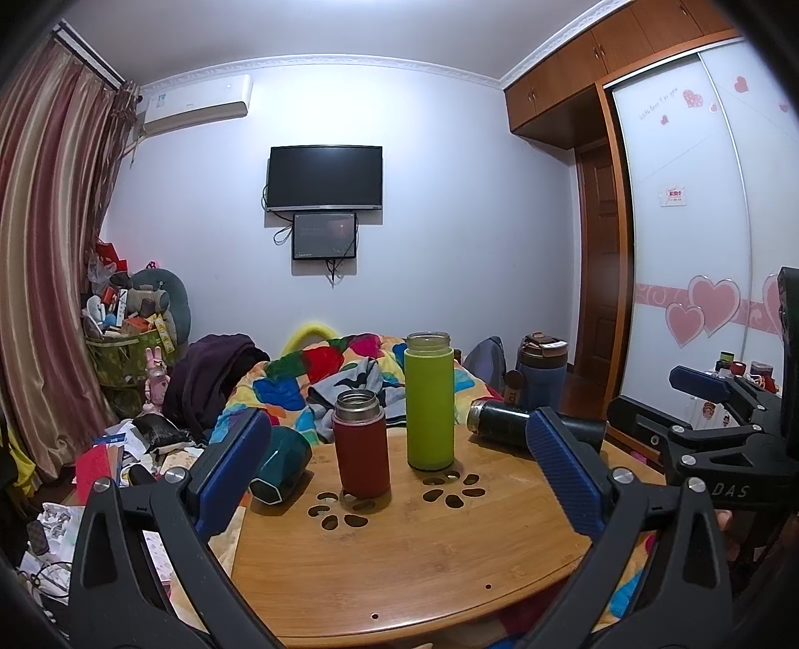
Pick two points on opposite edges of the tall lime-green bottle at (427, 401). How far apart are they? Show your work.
Physical span ≈ 6.0 cm
Endpoints: (406, 402), (454, 400)
Span in pixels = √((454 − 406)² + (402 − 400)²) = 48 px
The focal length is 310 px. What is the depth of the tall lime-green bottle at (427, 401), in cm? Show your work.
Depth = focal length × physical span ÷ span in pixels = 310 × 6.0 ÷ 48 = 38.8 cm
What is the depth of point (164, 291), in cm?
151.7
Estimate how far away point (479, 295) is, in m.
2.26
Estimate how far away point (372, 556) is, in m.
0.23
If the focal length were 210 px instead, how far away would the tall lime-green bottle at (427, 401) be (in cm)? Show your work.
Depth = focal length × physical span ÷ span in pixels = 210 × 6.0 ÷ 48 = 26.2 cm
